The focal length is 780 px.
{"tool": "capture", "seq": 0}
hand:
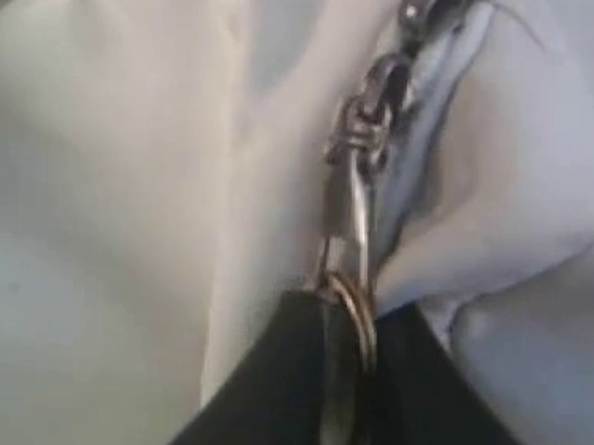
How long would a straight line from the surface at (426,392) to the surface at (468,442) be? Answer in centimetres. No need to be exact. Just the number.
1
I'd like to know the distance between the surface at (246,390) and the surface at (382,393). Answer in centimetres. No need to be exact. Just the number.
2
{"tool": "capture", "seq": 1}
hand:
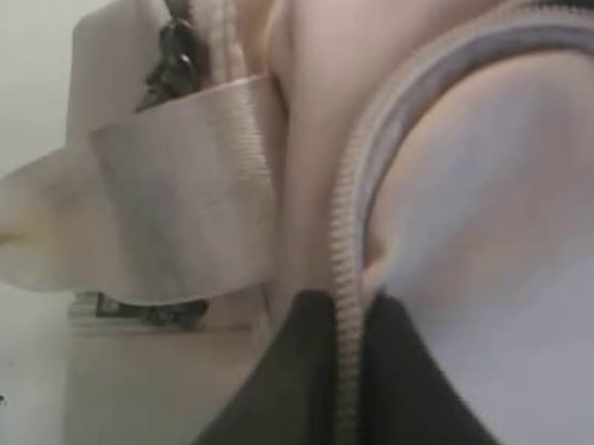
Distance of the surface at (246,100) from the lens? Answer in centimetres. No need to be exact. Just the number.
14
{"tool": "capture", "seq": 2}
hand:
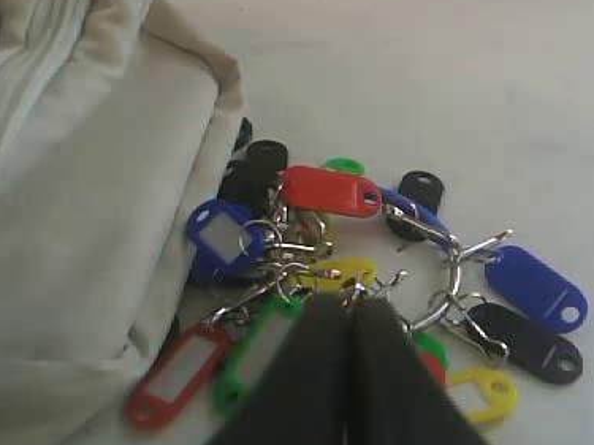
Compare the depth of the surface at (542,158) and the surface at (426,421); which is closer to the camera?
surface at (426,421)
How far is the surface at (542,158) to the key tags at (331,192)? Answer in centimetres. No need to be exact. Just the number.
12
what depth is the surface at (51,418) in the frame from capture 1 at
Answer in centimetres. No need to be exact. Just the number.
26
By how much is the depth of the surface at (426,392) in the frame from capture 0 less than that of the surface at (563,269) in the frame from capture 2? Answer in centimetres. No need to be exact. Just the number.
25
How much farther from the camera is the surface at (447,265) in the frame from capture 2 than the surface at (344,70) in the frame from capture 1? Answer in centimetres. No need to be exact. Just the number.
22
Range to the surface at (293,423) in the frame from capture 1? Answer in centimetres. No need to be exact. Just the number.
8
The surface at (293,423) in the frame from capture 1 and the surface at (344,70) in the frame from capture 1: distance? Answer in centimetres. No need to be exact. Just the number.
6
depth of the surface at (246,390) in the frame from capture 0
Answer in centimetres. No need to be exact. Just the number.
9
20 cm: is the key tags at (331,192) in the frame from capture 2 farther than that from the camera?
Yes.
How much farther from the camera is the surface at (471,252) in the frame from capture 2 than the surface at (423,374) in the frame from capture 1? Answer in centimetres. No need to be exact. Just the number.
25
